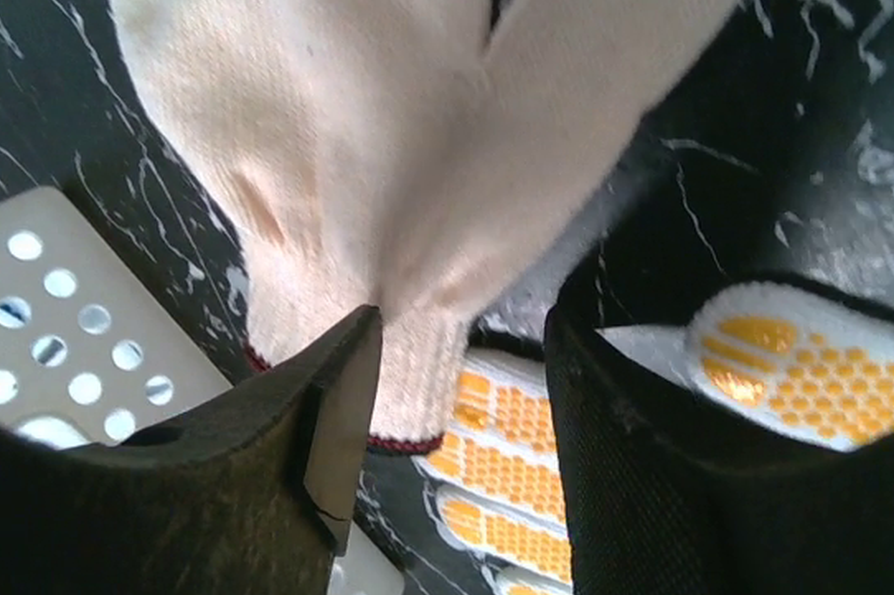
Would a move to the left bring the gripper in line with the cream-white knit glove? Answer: yes
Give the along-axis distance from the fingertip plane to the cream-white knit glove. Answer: 15 mm along the approach axis.
